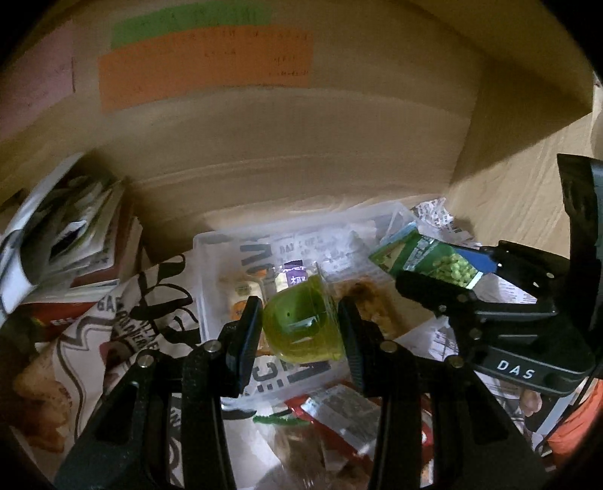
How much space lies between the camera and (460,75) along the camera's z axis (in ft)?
0.719

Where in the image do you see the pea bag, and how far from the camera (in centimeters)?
(426,256), 13.9 centimeters

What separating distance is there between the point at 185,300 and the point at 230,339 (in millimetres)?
178

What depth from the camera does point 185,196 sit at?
224mm

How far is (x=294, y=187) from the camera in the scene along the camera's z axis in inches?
10.72

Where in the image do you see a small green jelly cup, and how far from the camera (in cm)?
(302, 324), 10.0 cm

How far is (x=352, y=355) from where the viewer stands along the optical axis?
0.268 ft

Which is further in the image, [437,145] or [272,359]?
[437,145]

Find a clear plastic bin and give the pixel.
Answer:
[211,241]

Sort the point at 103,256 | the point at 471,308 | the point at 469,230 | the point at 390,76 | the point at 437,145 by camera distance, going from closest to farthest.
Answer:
the point at 471,308 < the point at 103,256 < the point at 390,76 < the point at 437,145 < the point at 469,230

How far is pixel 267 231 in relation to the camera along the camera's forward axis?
0.944 ft

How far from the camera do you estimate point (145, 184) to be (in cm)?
19.3

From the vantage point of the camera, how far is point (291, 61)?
16.9 cm

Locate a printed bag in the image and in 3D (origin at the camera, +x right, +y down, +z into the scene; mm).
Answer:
[124,324], at (-155, 72, 150)

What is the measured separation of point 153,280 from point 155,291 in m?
0.020

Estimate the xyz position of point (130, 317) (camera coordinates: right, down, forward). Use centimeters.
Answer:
(-15.1, 6.6, 15.6)

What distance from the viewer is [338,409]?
0.131m

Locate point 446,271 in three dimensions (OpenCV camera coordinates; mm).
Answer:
(97, 19, 132)

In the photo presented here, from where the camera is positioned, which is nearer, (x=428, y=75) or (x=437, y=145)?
(x=428, y=75)

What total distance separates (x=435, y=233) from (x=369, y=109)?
249 millimetres

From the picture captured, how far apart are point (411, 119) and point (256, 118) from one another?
208 mm
